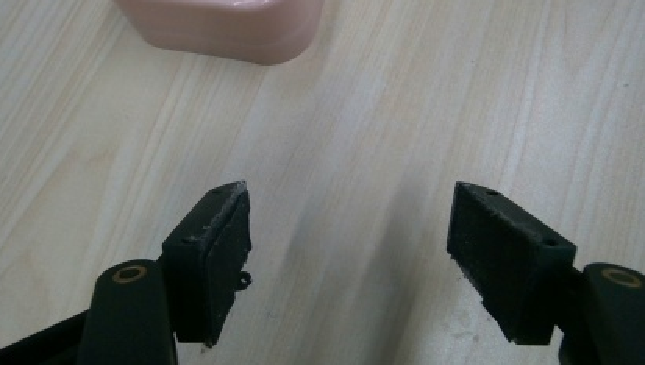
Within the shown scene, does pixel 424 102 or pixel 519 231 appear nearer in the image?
pixel 519 231

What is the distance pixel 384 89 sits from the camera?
0.142m

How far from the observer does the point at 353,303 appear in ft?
0.412

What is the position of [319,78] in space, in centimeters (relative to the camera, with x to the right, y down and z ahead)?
(-0.1, -4.4, 14.5)

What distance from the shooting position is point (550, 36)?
141 mm

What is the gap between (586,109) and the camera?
134 mm

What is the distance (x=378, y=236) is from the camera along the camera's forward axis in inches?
5.11

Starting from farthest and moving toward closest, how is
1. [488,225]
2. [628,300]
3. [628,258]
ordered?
[628,258] → [488,225] → [628,300]

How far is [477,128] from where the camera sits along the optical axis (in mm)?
136

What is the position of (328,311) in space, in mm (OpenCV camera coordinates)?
(2, 48, 125)

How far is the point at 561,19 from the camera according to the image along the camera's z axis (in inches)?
5.62

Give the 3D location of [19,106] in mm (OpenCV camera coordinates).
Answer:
(-138, -34, 152)

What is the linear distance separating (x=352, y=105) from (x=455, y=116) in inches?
1.65

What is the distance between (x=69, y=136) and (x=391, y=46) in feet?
0.479

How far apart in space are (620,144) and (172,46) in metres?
0.188

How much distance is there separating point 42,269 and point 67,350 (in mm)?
103

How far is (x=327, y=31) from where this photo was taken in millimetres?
149

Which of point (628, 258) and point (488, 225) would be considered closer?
point (488, 225)

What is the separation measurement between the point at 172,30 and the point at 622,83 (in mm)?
183

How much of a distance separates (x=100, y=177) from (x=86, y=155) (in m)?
0.013

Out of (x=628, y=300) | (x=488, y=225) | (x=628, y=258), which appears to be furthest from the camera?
(x=628, y=258)

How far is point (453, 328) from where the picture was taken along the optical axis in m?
0.121
